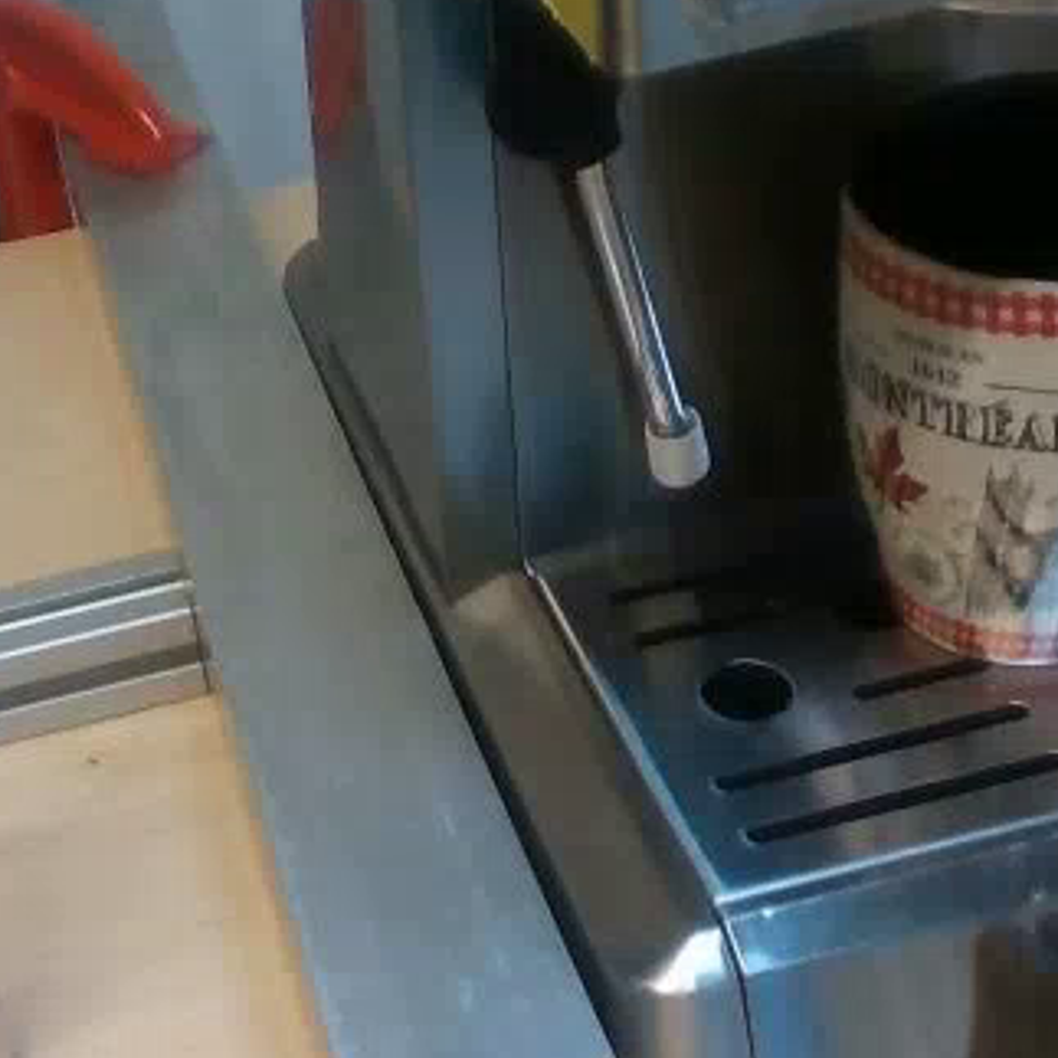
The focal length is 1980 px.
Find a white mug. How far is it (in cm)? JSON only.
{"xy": [1026, 394], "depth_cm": 35.8}
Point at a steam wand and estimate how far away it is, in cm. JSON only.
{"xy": [633, 312], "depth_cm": 41.6}
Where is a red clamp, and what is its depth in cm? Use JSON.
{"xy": [60, 99], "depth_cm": 66.9}
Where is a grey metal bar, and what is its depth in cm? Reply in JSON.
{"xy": [319, 705], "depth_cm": 44.5}
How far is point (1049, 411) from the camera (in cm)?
35.8
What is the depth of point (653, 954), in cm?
37.6
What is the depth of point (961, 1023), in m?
0.387
